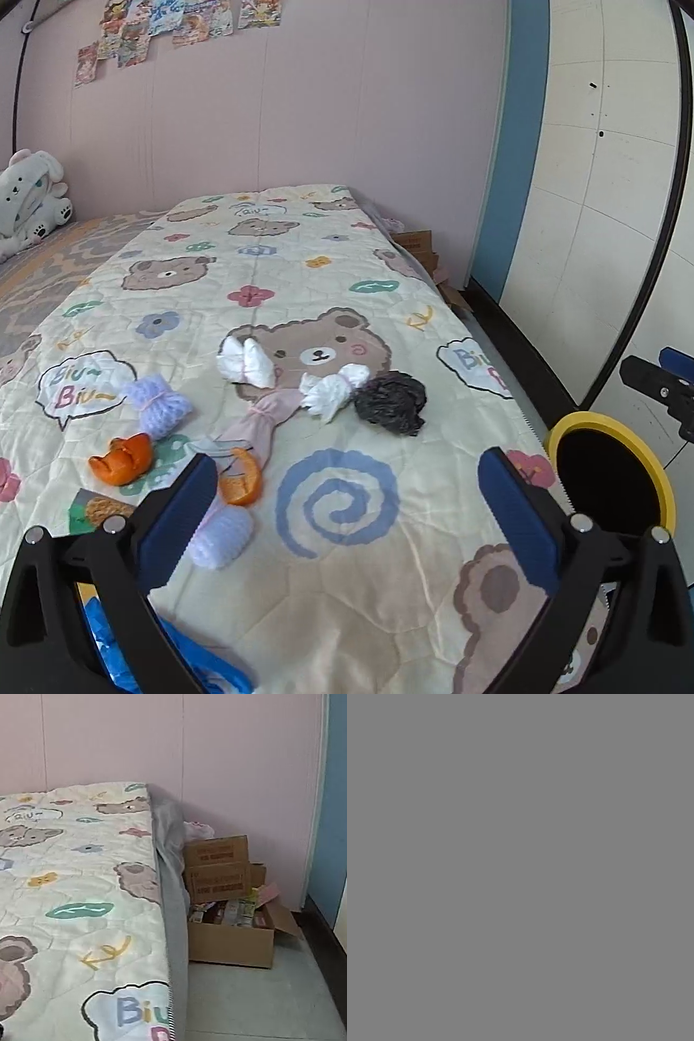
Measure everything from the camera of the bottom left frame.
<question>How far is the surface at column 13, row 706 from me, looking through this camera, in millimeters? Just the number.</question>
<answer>1527</answer>
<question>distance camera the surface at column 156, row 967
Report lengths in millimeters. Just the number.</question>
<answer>469</answer>
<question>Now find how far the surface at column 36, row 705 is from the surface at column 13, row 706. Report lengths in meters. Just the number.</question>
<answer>0.106</answer>
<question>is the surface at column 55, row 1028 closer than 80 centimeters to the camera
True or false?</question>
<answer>true</answer>
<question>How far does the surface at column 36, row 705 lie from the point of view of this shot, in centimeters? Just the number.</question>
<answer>153.2</answer>
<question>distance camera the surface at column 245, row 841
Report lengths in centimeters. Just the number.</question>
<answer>149.7</answer>
